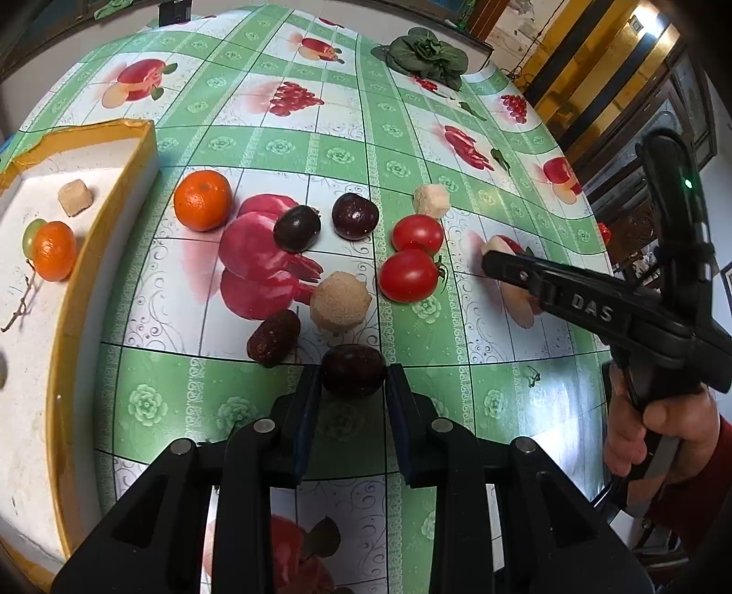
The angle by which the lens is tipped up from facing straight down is 31°.
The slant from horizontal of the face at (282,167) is 0°.
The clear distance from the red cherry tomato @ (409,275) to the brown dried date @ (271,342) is 5.0 cm.
